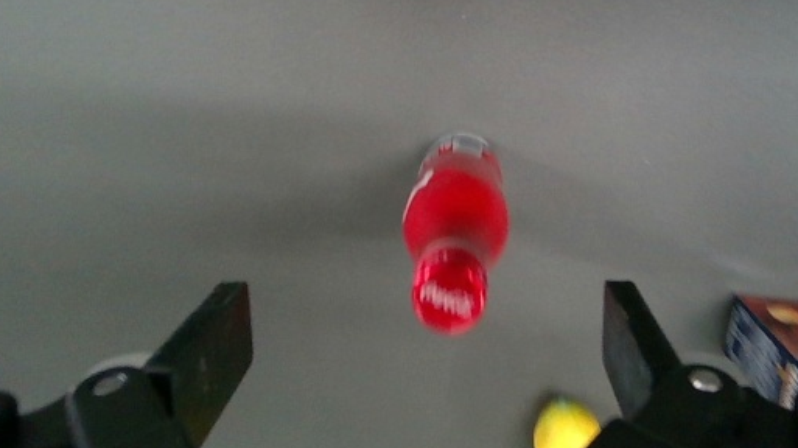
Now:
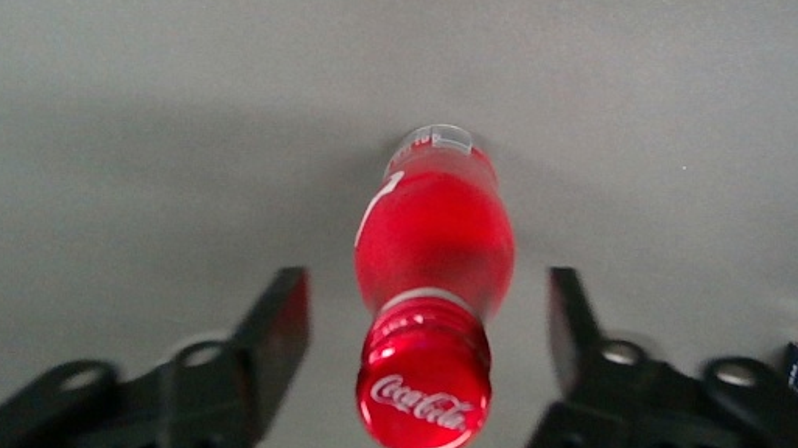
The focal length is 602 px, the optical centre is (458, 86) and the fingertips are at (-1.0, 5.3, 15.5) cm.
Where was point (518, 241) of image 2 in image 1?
[517, 217]
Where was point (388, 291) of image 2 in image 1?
[423, 241]
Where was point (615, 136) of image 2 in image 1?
[593, 139]
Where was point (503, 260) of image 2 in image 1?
[501, 229]
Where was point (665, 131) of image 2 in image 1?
[631, 134]
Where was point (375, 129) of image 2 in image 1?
[408, 136]
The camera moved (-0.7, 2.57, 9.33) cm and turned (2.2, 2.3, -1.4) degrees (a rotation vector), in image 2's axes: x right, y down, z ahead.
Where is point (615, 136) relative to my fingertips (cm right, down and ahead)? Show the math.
Same point in image 1: (593, 139)
Lens distortion: small
With the camera's turn undone = (593, 139) rotated by (-2.2, -2.3, 1.4) degrees = (567, 165)
Parallax in x = 567 - 615 = -48 px
Pixels from centre = 567 - 458 = 109 px
Depth = (focal length · move right - pixels from centre · move ahead) / parallax = (602 · (-0.7) - 109 · 9.33) / (-48) = (-421.4 - 1016.97) / (-48) = -1438.37 / (-48) = 30.0 cm
Right of the camera = (x - centre x) · depth / focal length = (615 - 458) · 30.0 / 602 = 7.8 cm
Down from the camera = (y - centre y) · depth / focal length = (136 - 86) · 30.0 / 602 = 2.5 cm
From the fingertips = (right, down, depth) - fingertips = (7.8, 2.5, 30.0) - (-1.0, 5.3, 15.5) = (8.8, -2.8, 14.5) cm
Is that point where the fingertips would close? no
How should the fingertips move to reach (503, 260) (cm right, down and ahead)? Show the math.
Same point in image 1: (501, 229)
Lens distortion: small
With the camera's turn undone = (501, 229) rotated by (-2.2, -2.3, 1.4) degrees = (473, 254)
Parallax in x = 473 - 503 = -30 px
Pixels from centre = 473 - 458 = 15 px
Depth = (focal length · move right - pixels from centre · move ahead) / parallax = (602 · (-0.7) - 15 · 9.33) / (-30) = (-421.4 - 139.95) / (-30) = -561.35 / (-30) = 18.7 cm
Right of the camera = (x - centre x) · depth / focal length = (503 - 458) · 18.7 / 602 = 1.4 cm
Down from the camera = (y - centre y) · depth / focal length = (260 - 86) · 18.7 / 602 = 5.4 cm
From the fingertips = (right, down, depth) - fingertips = (1.4, 5.4, 18.7) - (-1.0, 5.3, 15.5) = (2.4, 0.1, 3.2) cm
Is that point where the fingertips would close? no
